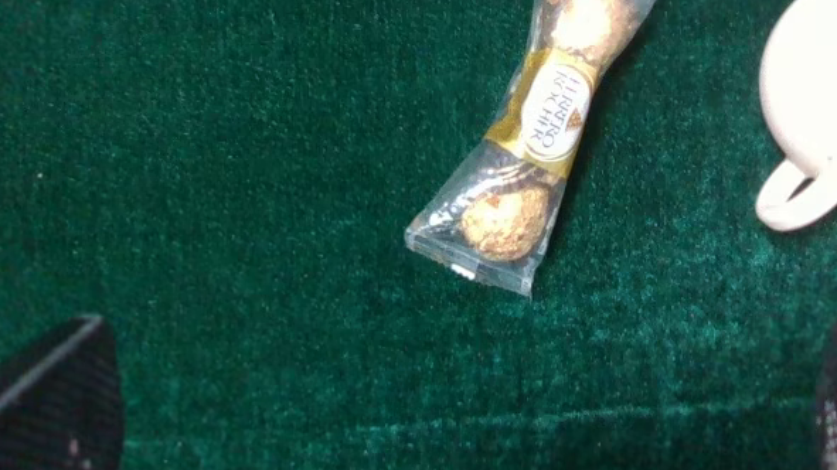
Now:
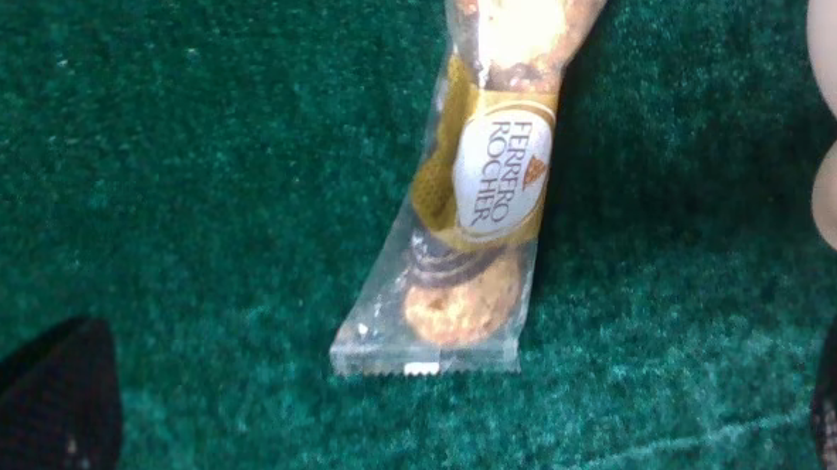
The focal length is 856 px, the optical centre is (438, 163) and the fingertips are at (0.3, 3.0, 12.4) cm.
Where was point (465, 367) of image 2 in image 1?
[492, 284]
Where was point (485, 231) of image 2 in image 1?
[537, 150]
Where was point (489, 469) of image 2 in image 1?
[486, 402]
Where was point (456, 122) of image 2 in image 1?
[532, 71]
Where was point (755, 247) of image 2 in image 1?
[714, 250]
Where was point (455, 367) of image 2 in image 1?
[485, 282]
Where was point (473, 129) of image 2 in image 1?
[544, 72]
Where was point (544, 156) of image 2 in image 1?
[582, 114]
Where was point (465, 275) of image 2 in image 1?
[516, 186]
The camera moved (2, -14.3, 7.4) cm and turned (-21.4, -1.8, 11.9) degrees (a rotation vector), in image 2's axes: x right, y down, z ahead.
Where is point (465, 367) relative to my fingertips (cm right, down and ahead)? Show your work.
Match in image 1: (492, 284)
Lens distortion: small
With the camera's turn undone = (492, 284) rotated by (21.4, 1.8, -11.9) degrees = (511, -55)
Shift in y = -55 - 367 = -422 px
Pixels from centre = -55 - 163 = -218 px
Depth = (focal length * move down - pixels from centre * move ahead) / shift = (856 * (-14.3) - (-218) * 7.4) / (-422) = (-12240.8 - (-1613.2)) / (-422) = -10627.6 / (-422) = 25.2 cm
Right of the camera = (x - centre x) * depth / focal length = (465 - 438) * 25.2 / 856 = 0.8 cm
Down from the camera = (y - centre y) * depth / focal length = (367 - 163) * 25.2 / 856 = 6.0 cm
From the fingertips = (right, down, depth) - fingertips = (0.8, 6.0, 25.2) - (0.3, 3.0, 12.4) = (0.5, 3.0, 12.8) cm
Between the fingers? no
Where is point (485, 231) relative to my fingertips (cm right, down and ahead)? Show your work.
Match in image 1: (537, 150)
Lens distortion: small
With the camera's turn undone = (537, 150) rotated by (21.4, 1.8, -11.9) degrees = (533, -212)
Shift in y = -212 - 231 = -443 px
Pixels from centre = -212 - 163 = -375 px
Depth = (focal length * move down - pixels from centre * move ahead) / shift = (856 * (-14.3) - (-375) * 7.4) / (-443) = (-12240.8 - (-2775)) / (-443) = -9465.8 / (-443) = 21.4 cm
Right of the camera = (x - centre x) * depth / focal length = (485 - 438) * 21.4 / 856 = 1.2 cm
Down from the camera = (y - centre y) * depth / focal length = (231 - 163) * 21.4 / 856 = 1.7 cm
From the fingertips = (right, down, depth) - fingertips = (1.2, 1.7, 21.4) - (0.3, 3.0, 12.4) = (0.9, -1.3, 9.0) cm
Between the fingers? no
